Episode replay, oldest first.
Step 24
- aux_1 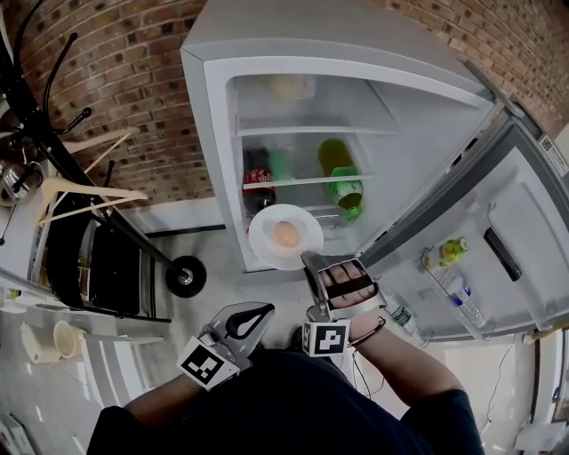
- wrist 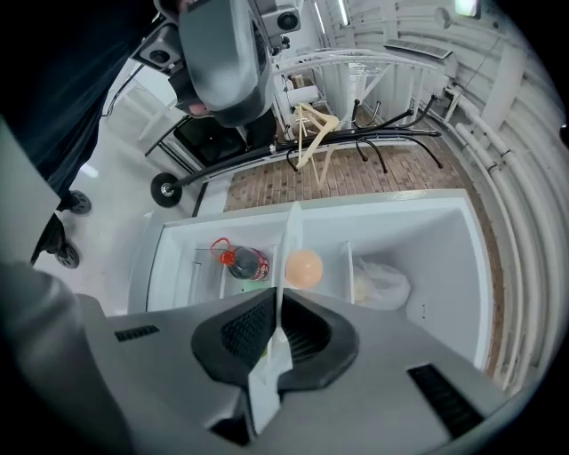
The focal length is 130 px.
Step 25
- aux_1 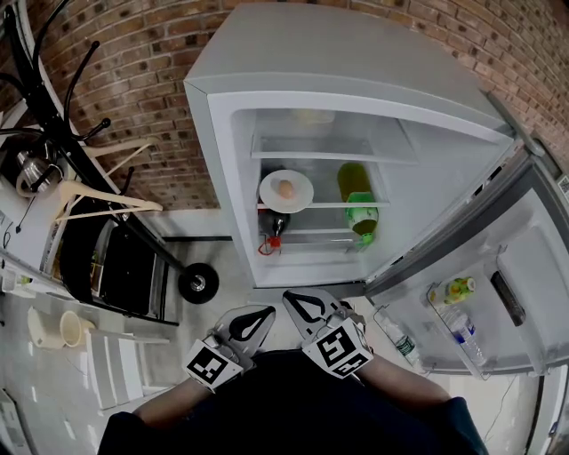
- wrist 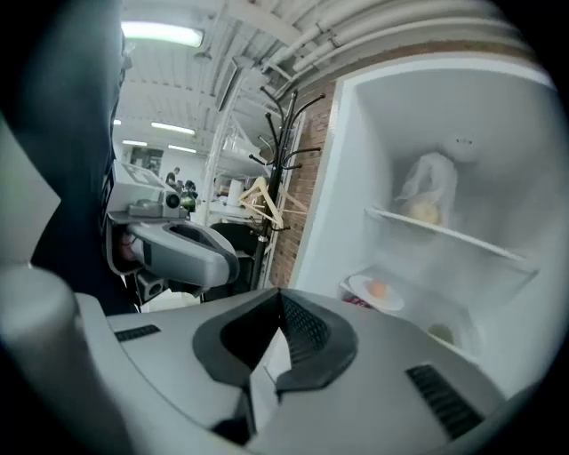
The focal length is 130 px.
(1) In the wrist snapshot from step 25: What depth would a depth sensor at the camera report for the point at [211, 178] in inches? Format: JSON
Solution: {"estimate_in": 30}
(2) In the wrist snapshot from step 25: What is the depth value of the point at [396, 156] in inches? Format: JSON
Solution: {"estimate_in": 12}
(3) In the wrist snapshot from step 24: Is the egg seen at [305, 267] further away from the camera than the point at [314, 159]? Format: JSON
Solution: {"estimate": false}
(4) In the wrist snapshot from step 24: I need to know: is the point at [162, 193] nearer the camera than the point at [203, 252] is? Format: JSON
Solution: {"estimate": false}
